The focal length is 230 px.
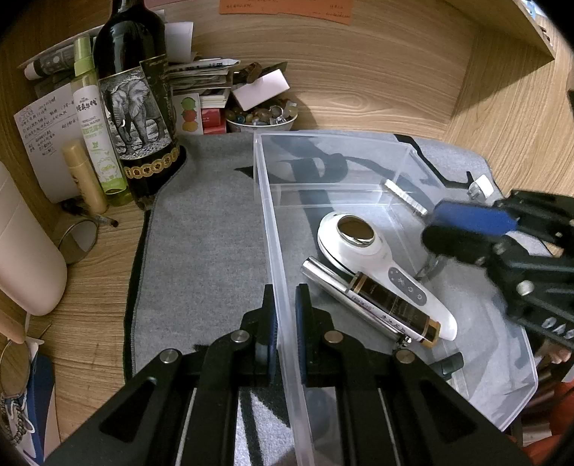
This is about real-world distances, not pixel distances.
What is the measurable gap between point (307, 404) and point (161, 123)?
9.97 inches

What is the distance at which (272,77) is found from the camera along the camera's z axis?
26.0cm

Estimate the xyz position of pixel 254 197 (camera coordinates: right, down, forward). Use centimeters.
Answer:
(-3.3, -3.7, 23.7)

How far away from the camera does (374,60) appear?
31.0 cm

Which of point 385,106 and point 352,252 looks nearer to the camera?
point 352,252

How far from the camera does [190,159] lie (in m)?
0.23

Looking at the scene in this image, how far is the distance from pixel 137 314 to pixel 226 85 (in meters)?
0.25

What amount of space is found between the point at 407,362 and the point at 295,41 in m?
0.41

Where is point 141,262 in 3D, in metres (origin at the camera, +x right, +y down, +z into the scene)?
(-0.133, 0.027, 0.181)

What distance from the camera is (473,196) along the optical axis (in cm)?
29.6

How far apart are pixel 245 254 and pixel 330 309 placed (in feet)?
0.28

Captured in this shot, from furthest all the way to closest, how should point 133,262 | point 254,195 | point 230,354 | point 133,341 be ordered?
point 254,195
point 133,262
point 133,341
point 230,354

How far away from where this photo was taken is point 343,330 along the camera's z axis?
0.16 metres

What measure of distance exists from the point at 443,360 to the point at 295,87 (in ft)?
1.38

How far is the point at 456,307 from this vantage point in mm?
170

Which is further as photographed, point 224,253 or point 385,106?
point 385,106

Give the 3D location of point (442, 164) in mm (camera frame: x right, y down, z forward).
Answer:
(292, -129, 349)

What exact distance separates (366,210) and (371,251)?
93 millimetres

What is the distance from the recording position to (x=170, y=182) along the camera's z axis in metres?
0.21

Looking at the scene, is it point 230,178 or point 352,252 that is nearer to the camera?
point 352,252

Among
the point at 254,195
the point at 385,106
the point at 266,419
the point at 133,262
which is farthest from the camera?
the point at 385,106

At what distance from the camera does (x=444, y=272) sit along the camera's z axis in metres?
0.20

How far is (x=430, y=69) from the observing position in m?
0.32
